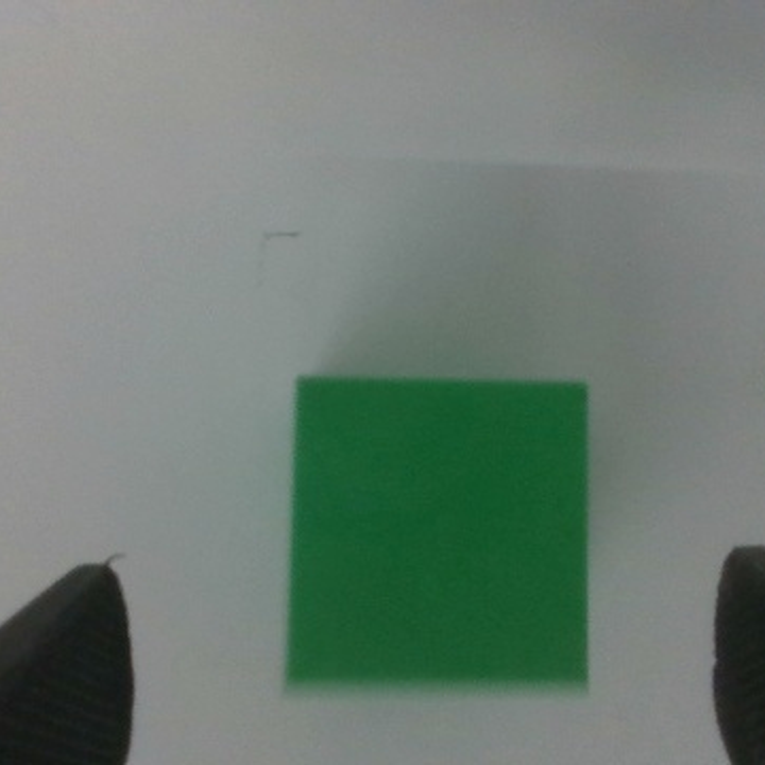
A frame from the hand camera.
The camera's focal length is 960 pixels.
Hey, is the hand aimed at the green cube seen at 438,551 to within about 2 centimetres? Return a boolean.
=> true
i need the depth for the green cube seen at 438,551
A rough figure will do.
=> 15 centimetres
